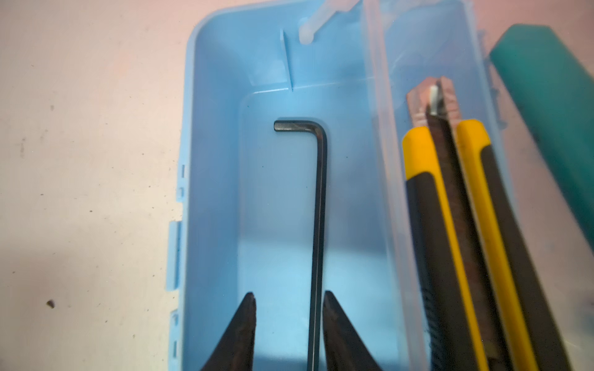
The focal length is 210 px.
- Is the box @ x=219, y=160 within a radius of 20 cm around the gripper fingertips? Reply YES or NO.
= YES
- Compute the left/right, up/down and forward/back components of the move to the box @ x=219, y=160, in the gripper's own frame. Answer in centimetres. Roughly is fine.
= left: 4, then up: 4, then forward: 7
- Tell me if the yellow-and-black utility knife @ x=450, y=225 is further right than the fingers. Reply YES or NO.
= YES
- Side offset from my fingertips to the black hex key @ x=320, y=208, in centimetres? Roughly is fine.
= right: 3
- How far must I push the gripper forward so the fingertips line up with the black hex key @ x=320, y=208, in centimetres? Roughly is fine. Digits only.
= 8
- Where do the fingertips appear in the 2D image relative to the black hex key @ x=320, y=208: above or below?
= below
